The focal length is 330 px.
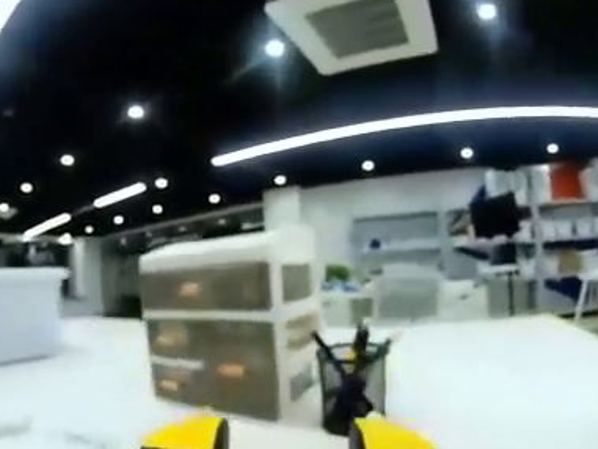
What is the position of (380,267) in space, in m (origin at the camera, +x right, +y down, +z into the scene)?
(1.329, 0.687, 5.268)

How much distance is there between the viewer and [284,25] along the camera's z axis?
73.54 inches

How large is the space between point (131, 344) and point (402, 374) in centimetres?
81.4

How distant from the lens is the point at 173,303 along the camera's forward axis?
16.90 inches

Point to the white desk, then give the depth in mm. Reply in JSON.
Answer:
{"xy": [554, 443], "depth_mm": 204}

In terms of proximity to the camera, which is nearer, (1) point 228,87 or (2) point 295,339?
(2) point 295,339

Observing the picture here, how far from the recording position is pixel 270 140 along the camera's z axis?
4069 mm

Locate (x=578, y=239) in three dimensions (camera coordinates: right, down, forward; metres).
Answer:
(4.168, 0.053, 3.665)

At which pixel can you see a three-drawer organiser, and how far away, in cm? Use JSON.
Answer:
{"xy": [226, 341], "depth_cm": 39.0}

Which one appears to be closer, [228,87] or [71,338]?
[71,338]

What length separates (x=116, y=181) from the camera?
479.7 centimetres

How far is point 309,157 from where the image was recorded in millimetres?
4985

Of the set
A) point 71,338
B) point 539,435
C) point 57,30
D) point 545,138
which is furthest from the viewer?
point 545,138

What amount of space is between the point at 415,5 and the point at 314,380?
2.100 meters

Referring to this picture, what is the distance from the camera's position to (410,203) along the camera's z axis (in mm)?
5264

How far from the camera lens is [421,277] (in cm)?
194.3

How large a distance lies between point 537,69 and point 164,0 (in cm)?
325.3

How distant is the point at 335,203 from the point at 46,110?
15.332ft

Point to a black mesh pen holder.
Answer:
(353,380)

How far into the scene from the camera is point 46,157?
3557mm
